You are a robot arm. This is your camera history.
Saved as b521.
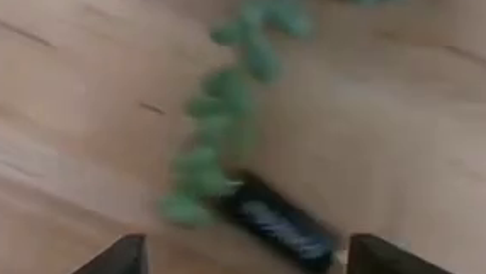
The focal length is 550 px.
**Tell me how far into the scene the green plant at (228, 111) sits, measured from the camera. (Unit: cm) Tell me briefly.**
Around 15.2cm.

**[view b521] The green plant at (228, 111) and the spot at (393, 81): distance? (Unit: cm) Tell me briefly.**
About 4.7cm.

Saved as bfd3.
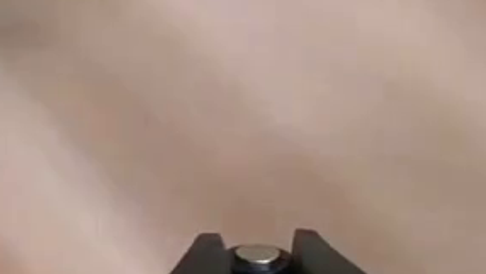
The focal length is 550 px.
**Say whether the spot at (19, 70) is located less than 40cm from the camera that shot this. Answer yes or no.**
Yes.

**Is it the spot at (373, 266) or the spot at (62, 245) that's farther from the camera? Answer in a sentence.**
The spot at (62, 245) is further away.

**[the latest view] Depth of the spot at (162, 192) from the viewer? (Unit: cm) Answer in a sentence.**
I'd estimate 15.5cm.

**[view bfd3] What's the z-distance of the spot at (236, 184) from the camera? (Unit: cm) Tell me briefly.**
14.8cm from the camera.

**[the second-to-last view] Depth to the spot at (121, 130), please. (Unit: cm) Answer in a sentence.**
I'd estimate 15.3cm.

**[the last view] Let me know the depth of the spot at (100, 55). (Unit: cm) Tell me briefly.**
15.7cm.

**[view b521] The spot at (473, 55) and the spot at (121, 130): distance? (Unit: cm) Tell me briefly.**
10.1cm or so.

